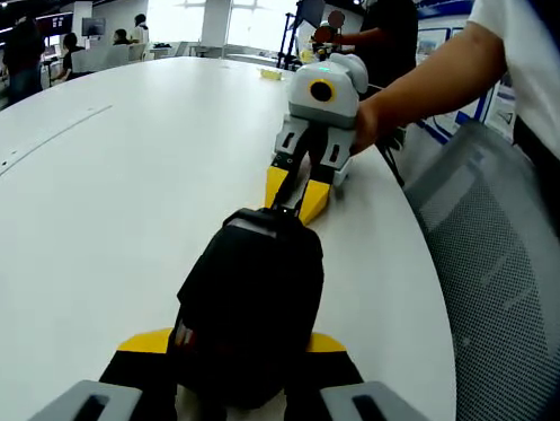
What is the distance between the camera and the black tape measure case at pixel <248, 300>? About 0.066 meters
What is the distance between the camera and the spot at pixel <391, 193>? About 0.337 meters
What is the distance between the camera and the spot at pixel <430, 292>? About 0.198 meters
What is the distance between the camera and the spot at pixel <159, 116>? About 0.355 meters
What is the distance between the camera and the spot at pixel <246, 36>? About 4.320 meters
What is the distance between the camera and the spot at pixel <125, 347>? About 0.070 meters
